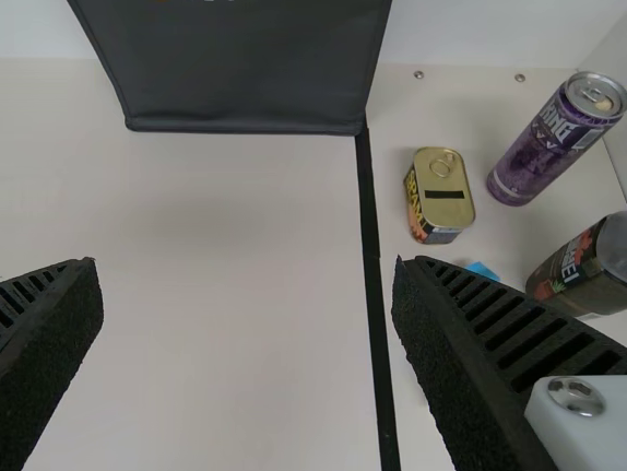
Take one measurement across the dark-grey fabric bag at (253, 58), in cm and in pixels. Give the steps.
Physical span ~ 29.1 cm
Endpoints: (99, 58), (377, 58)
Span in the image = 377 - 99 = 278 px
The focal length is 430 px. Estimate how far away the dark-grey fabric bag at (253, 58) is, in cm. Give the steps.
Distance from the camera = focal length * physical span / span in the image = 430 * 29.1 / 278 = 45.0 cm
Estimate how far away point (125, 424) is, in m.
0.399
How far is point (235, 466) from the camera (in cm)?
38.6
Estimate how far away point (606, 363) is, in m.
0.073
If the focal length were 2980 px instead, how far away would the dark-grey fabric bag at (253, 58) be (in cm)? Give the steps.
Distance from the camera = focal length * physical span / span in the image = 2980 * 29.1 / 278 = 311.9 cm
